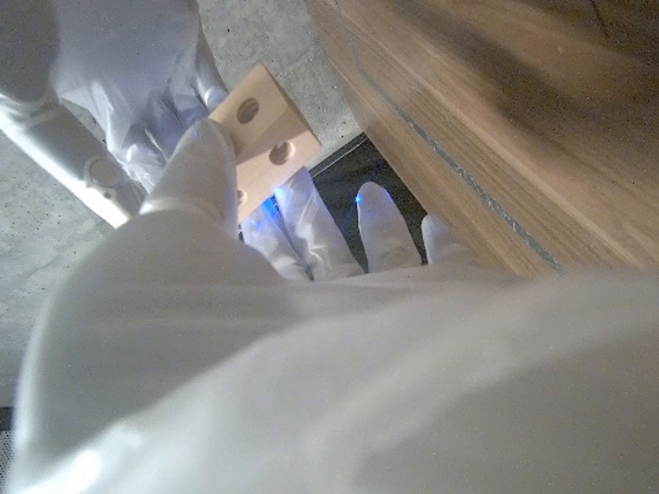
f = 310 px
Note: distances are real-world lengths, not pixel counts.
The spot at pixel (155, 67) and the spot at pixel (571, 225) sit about 28.1cm from each other.
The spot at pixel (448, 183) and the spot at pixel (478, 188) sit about 8.4cm from each other.
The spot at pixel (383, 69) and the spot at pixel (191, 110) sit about 28.1cm from each other.
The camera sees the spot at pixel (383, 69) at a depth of 39.8cm.
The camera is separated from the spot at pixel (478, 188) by 32.2cm.
